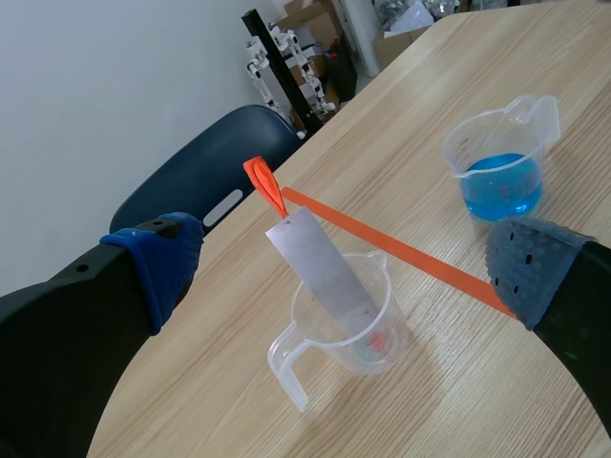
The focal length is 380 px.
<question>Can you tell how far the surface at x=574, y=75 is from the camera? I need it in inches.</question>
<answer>about 19.3 inches</answer>
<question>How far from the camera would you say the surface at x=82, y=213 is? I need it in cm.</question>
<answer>about 103.8 centimetres</answer>
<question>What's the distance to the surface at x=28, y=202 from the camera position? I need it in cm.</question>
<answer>about 92.3 centimetres</answer>
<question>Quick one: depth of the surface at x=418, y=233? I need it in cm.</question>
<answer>about 43.8 centimetres</answer>
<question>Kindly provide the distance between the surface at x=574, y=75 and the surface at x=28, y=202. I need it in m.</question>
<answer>about 1.141 metres</answer>
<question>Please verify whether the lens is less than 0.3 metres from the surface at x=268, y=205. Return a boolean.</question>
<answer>false</answer>
